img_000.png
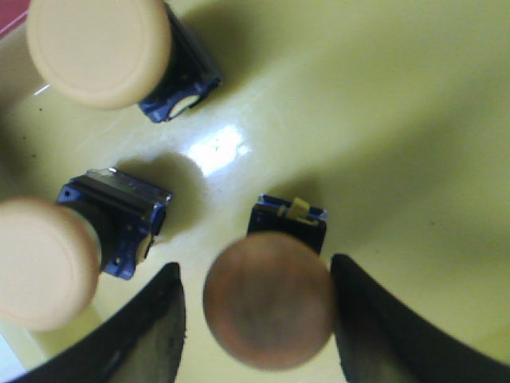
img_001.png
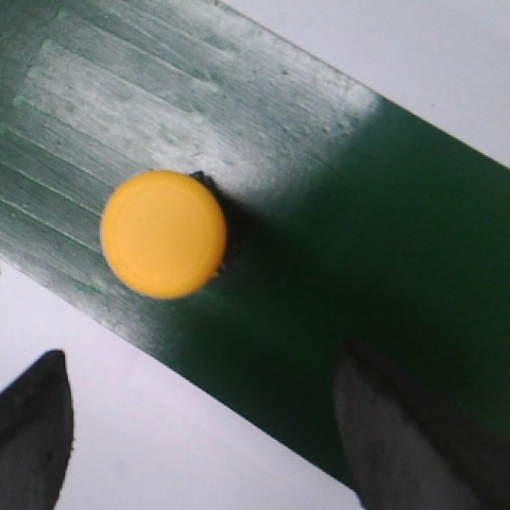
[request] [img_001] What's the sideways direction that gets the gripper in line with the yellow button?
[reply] left
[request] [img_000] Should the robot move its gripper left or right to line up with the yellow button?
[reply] left
